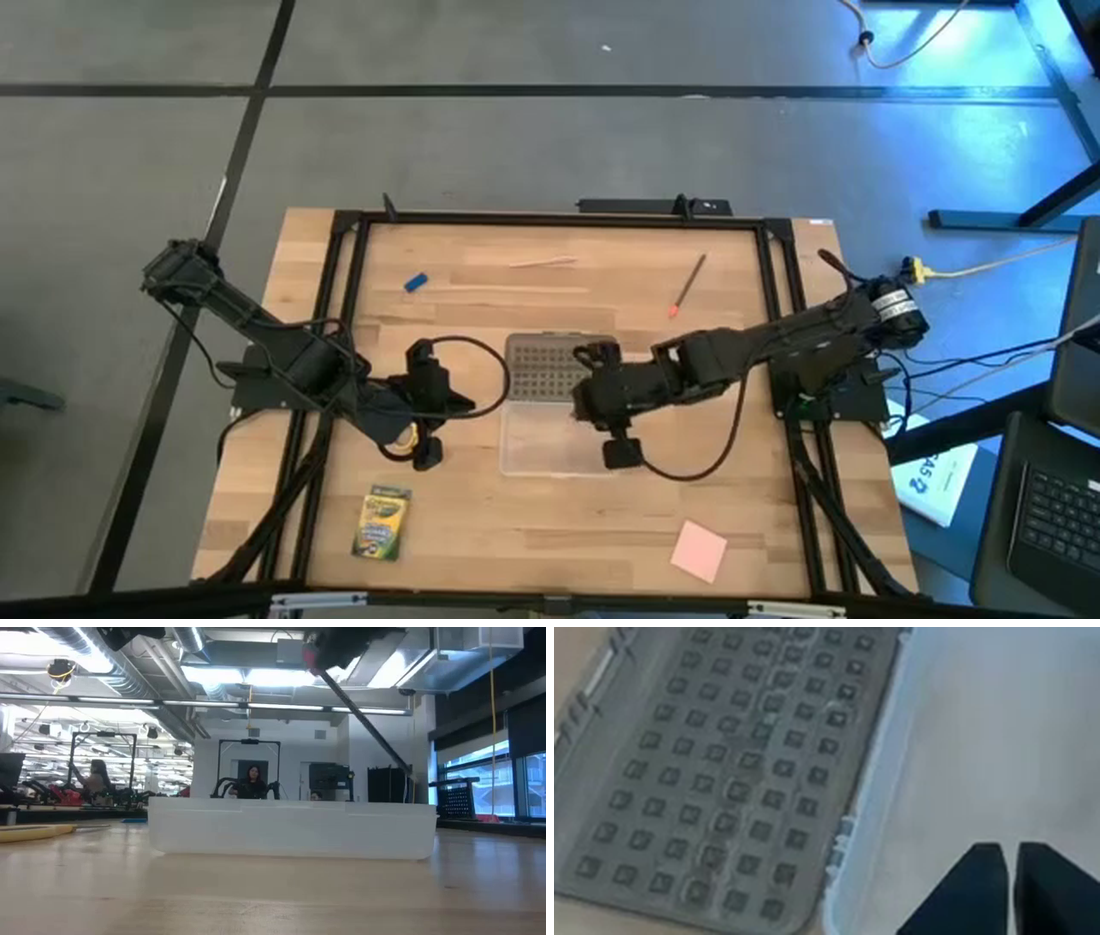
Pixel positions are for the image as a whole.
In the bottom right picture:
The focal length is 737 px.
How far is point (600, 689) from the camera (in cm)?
34.7
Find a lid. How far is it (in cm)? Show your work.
Position in the image: (725, 736)
Edge pixels: (584, 681), (860, 769)
Size in the image = √((860 - 584)² + (769 - 681)²) = 290 px
Actual size ≈ 13.6 cm
Distance = focal length · actual size / size in the image = 737 · 13.6 / 290 = 34.6 cm
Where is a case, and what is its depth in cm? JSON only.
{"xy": [1026, 736], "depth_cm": 37.6}
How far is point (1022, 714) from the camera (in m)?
0.38
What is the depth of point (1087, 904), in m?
0.08
